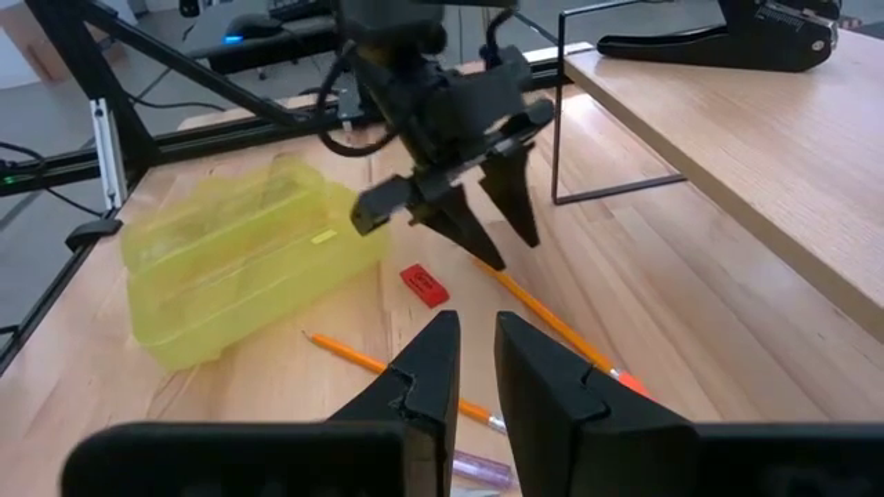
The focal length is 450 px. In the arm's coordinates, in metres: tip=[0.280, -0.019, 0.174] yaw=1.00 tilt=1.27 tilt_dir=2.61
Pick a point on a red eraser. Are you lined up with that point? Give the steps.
Red eraser: at (424, 285)
Going straight down, the gripper lands: below the image
Error right in the image ≈ -0.046 m
Error up in the image ≈ 0.213 m
Image right, in the arm's axes = (cos(yaw), sin(yaw)) = (cos(1.00), sin(1.00)) = (0.540, 0.841)
Image up, in the arm's axes = (-sin(yaw), cos(yaw)) = (-0.841, 0.540)
Move = error right × image right + error up × image up = -0.046 × (0.540, 0.841) + 0.213 × (-0.841, 0.540) = (-0.204, 0.076) m
Target = tip + move = (0.280, -0.019) + (-0.204, 0.076) = (0.076, 0.057) m
Length of the move = √((-0.204)² + 0.076²) = 0.218 m
Lined up (within 0.02 m)? 0.218 ≥ 0.02, so no
